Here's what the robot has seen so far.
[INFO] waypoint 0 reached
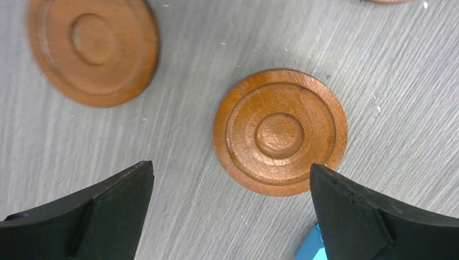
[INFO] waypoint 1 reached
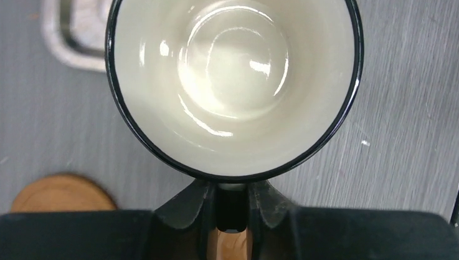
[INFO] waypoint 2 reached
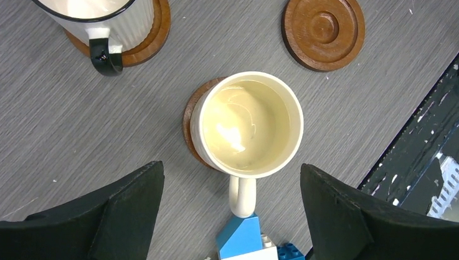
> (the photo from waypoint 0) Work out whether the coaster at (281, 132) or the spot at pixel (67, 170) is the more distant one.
The spot at pixel (67, 170).
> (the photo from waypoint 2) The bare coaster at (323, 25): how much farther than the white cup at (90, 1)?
6.3 cm.
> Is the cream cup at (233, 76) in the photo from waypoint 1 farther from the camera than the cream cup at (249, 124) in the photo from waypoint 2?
No.
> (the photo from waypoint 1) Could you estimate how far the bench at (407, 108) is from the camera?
24.0 cm.
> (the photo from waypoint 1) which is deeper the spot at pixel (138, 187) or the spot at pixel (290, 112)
The spot at pixel (138, 187).
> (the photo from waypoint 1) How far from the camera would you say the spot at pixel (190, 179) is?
25.7 cm.
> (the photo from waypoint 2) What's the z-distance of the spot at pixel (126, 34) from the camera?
23.8 cm.
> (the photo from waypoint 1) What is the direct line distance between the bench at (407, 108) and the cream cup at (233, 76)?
20.9 cm.
